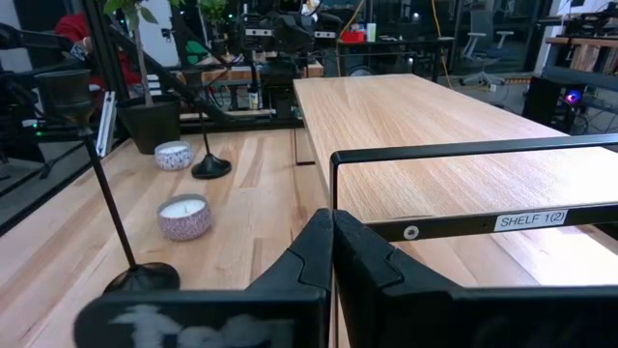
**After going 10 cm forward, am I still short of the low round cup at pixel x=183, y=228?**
yes

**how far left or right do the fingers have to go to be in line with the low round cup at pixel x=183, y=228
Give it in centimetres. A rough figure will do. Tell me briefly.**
About 15 cm to the left, I think.

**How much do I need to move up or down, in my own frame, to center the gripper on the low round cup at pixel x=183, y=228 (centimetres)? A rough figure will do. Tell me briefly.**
Shift 13 cm down to line up.

